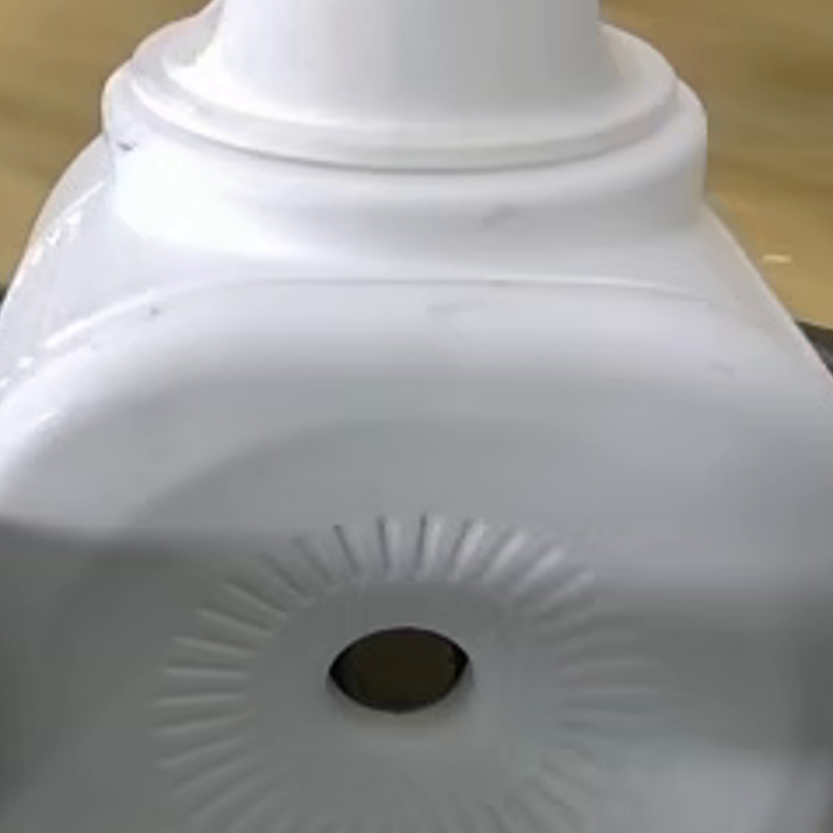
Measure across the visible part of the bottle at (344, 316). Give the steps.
Real span: about 4.6 cm
Opposite edges: (1, 316), (789, 316)
Apparent span = 789 - 1 = 788 px
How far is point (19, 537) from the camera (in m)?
0.07
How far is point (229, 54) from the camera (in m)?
0.08
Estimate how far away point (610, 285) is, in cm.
7.2
